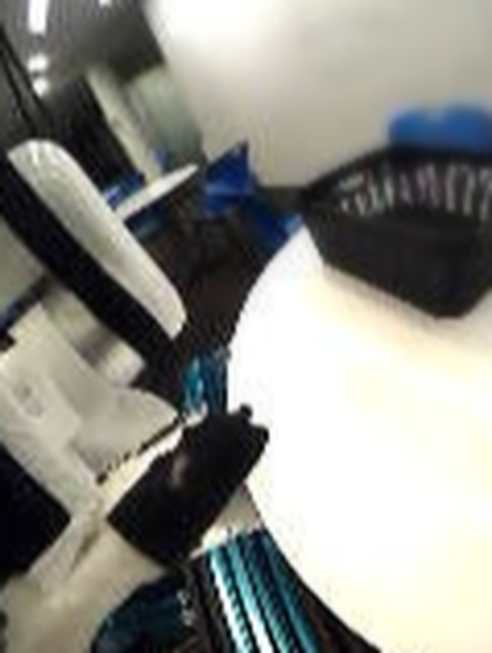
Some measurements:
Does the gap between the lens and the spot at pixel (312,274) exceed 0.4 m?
Yes
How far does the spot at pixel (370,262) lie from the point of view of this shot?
0.434 m
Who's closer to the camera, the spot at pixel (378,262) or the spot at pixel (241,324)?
The spot at pixel (378,262)
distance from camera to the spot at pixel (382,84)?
1.829 m
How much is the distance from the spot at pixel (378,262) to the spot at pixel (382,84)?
2.362 m
